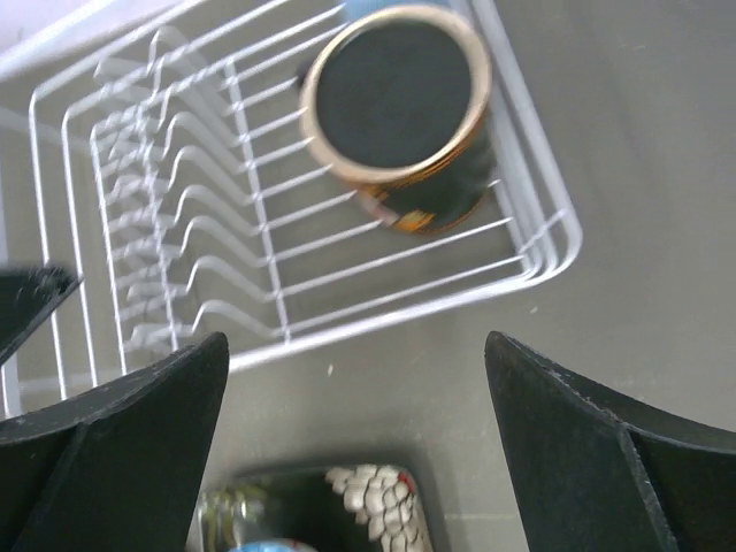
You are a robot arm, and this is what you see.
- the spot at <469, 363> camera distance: 34.2 centimetres
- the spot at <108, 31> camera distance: 49.6 centimetres
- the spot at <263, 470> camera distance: 38.4 centimetres
